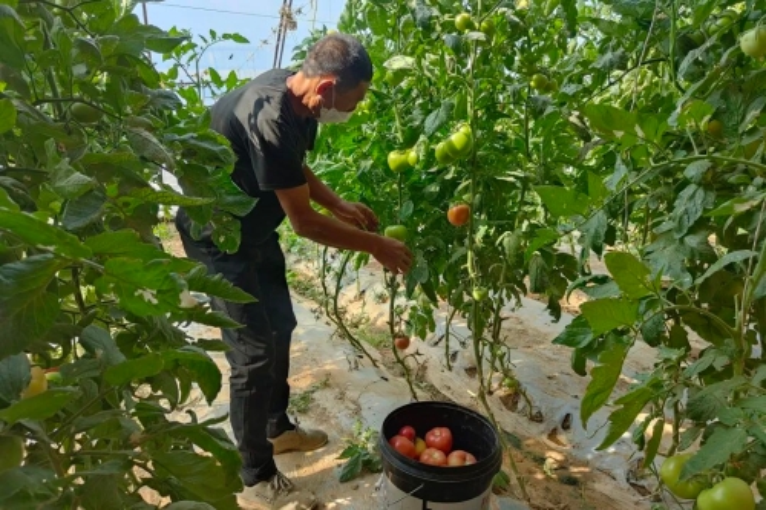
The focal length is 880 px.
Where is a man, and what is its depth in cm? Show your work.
Location: (259, 255)
Opposite edges: (255, 493), (324, 39)
Apparent span = sqrt((324 - 255)**2 + (493 - 39)**2) = 459 px
True span ~ 152.1 cm
Depth = focal length * true span / apparent span = 880 * 152.1 / 459 = 291.6 cm
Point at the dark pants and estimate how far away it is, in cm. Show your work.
Location: (253, 345)
Opposite edges: (241, 247), (268, 477)
Apparent span = sqrt((268 - 241)**2 + (477 - 247)**2) = 232 px
True span ~ 79.5 cm
Depth = focal length * true span / apparent span = 880 * 79.5 / 232 = 301.6 cm
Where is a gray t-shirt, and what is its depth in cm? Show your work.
Location: (264, 146)
Opposite edges: (262, 74), (267, 236)
Apparent span = sqrt((267 - 262)**2 + (236 - 74)**2) = 162 px
True span ~ 51.7 cm
Depth = focal length * true span / apparent span = 880 * 51.7 / 162 = 280.8 cm
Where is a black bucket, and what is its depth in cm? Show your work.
Location: (440, 477)
Opposite edges: (382, 458), (501, 458)
Apparent span = 501 - 382 = 119 px
True span ~ 35.5 cm
Depth = focal length * true span / apparent span = 880 * 35.5 / 119 = 262.5 cm
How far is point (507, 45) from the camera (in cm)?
276.0
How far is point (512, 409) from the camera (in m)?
3.634
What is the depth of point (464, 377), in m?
3.868
